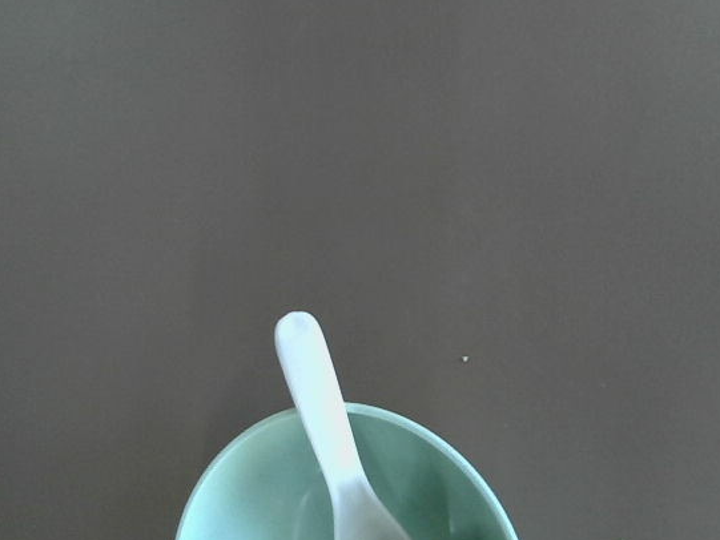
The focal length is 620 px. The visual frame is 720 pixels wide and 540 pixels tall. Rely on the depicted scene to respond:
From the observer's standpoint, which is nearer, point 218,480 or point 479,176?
point 218,480

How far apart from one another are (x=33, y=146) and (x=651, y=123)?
1.061ft

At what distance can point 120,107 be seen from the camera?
33.9 cm

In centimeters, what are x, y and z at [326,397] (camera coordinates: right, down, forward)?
(-1.5, 5.8, 27.7)

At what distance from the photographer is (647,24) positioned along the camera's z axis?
0.850 ft

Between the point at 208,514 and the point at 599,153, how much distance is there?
0.214 m

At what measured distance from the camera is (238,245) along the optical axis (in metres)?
0.305

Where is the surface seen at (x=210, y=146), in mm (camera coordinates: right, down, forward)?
(-77, -63, 317)

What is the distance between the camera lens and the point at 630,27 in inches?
10.29

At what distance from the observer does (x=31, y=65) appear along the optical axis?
363mm

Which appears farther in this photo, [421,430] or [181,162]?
[181,162]

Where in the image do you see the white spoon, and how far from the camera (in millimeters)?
[329, 427], 221 millimeters

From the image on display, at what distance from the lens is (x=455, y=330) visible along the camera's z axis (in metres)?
0.267

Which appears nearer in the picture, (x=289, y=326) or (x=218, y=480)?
(x=218, y=480)

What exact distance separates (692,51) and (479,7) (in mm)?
92

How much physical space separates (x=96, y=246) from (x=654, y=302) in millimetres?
274

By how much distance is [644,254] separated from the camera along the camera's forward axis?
24.8 centimetres

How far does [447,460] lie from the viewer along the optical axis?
0.677 feet
